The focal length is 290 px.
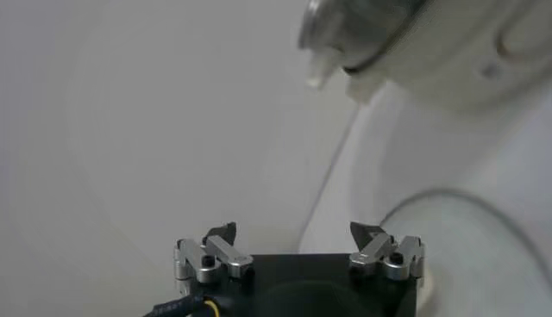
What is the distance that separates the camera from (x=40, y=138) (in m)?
0.615

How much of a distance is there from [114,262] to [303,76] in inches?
25.64

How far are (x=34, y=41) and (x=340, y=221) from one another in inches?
28.64

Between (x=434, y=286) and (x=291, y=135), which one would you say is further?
(x=291, y=135)

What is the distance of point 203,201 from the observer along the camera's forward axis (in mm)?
704

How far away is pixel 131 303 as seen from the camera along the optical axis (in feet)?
2.427

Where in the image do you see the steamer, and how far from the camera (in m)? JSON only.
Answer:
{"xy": [388, 34], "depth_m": 0.258}

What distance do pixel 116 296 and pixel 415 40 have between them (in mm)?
851

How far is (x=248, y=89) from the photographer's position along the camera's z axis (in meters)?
0.655

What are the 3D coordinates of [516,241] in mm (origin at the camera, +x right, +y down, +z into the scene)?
(209, 68, 246)

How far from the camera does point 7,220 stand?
2.115 feet

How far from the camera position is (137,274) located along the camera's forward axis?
72.3cm

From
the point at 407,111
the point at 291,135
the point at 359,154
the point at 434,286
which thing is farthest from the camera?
the point at 291,135

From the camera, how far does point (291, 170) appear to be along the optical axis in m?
0.719

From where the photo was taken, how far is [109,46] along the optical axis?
59.7 cm

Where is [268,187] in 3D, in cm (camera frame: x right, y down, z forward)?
(-1.9, 6.1, 72.1)

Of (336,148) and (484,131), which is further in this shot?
(336,148)

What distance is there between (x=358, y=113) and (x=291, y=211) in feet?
0.978
